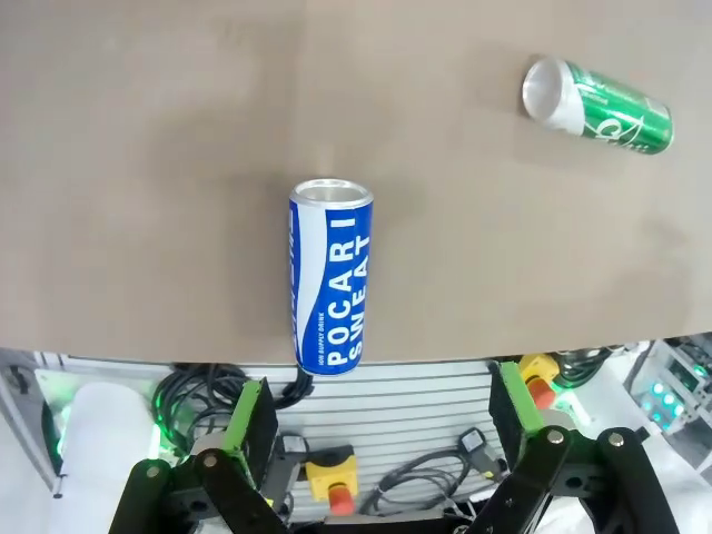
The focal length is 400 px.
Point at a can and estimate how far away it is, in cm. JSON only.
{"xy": [329, 208], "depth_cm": 22.3}
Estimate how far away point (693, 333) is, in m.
0.489
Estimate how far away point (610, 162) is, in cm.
30.5
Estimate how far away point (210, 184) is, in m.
0.250
